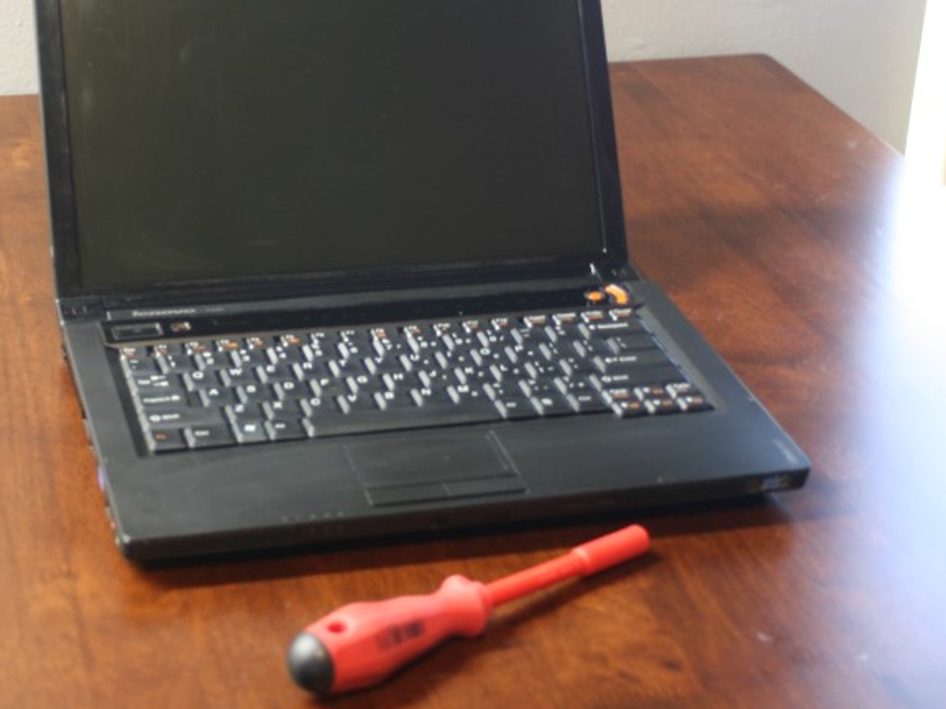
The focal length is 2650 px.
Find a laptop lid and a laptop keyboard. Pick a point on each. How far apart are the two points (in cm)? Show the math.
Laptop lid: at (324, 100), depth ~ 152.6 cm
Laptop keyboard: at (404, 375), depth ~ 141.3 cm
Difference across the image ~ 15.8 cm
Depth difference = 152.6 - 141.3 = 11.3 cm
Total distance = sqrt(difference across the image**2 + depth difference**2) = sqrt(15.8**2 + 11.3**2) = 19.4 cm
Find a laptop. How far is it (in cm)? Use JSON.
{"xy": [360, 232], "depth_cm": 151.5}
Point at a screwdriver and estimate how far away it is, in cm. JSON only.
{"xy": [431, 617], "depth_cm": 122.8}
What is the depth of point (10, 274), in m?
1.581
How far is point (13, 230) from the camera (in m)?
1.646
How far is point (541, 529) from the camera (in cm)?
132.6
